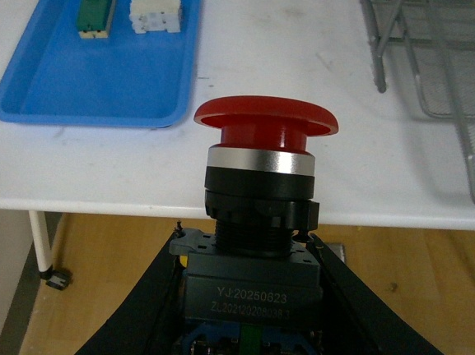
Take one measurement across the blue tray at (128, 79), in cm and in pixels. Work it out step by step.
Physical span ≈ 26.6 cm
Opposite edges: (18, 42), (195, 48)
Apparent span = sqrt((195 - 18)^2 + (48 - 42)^2) = 177 px
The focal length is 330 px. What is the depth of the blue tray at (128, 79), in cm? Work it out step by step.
Depth = focal length * physical span / apparent span = 330 * 26.6 / 177 = 49.6 cm
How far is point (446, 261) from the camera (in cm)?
108.8
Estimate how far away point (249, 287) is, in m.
0.07
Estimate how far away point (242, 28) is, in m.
0.54
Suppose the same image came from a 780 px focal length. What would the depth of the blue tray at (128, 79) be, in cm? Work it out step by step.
Depth = focal length * physical span / apparent span = 780 * 26.6 / 177 = 117.2 cm
